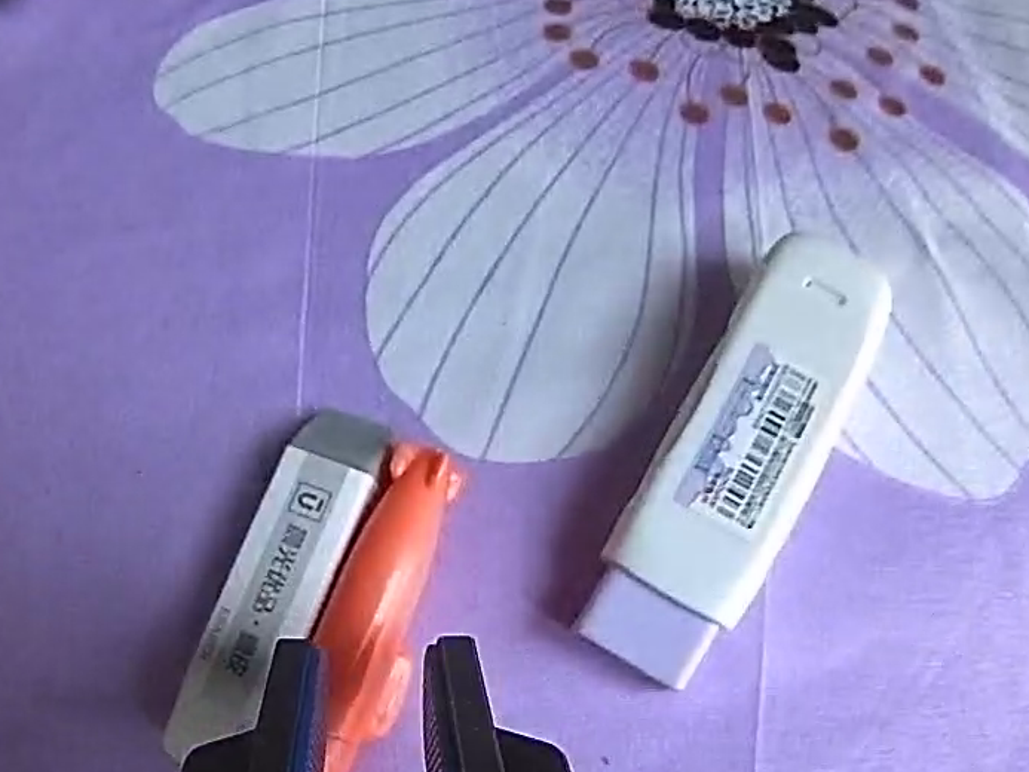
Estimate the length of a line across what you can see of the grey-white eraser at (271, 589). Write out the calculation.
Real span ≈ 1.6 cm
Endpoints: (229, 570), (319, 612)
Apparent span = √((319 - 229)² + (612 - 570)²) = 99 px
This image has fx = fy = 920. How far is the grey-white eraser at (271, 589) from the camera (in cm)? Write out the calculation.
Distance = focal length × real span / apparent span = 920 × 1.6 / 99 = 14.9 cm
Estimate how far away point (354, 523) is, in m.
0.145
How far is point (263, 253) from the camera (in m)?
0.178
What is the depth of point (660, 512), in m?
0.133
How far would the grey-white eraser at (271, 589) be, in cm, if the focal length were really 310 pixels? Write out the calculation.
Distance = focal length × real span / apparent span = 310 × 1.6 / 99 = 5.0 cm
